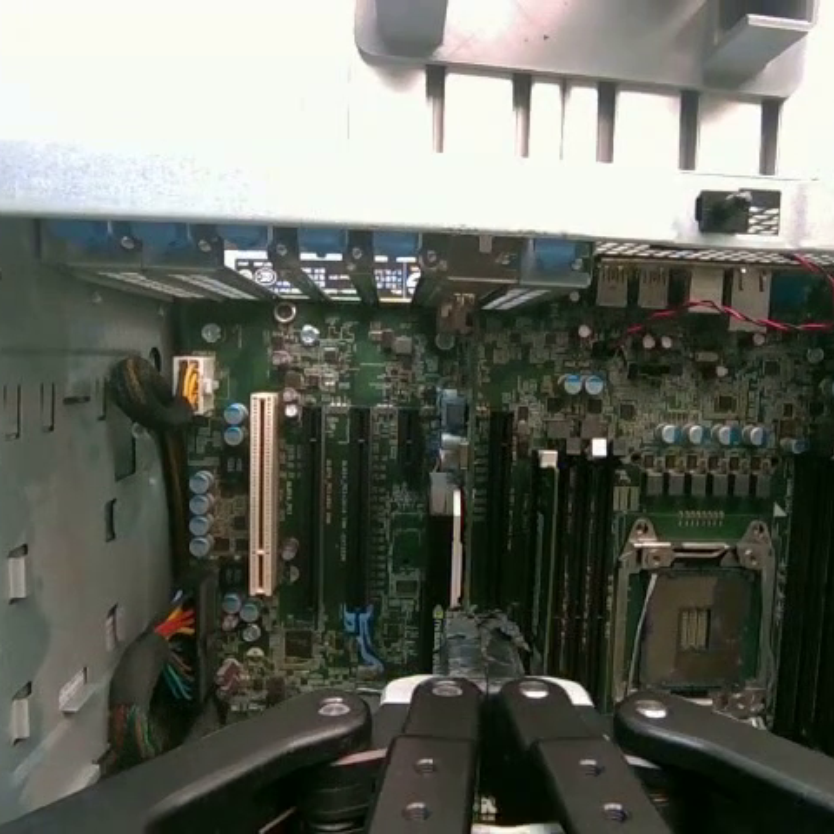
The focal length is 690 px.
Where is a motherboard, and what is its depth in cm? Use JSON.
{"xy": [569, 464], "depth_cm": 30.1}
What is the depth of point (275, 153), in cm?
14.5
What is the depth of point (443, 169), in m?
0.15
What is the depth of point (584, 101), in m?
0.32
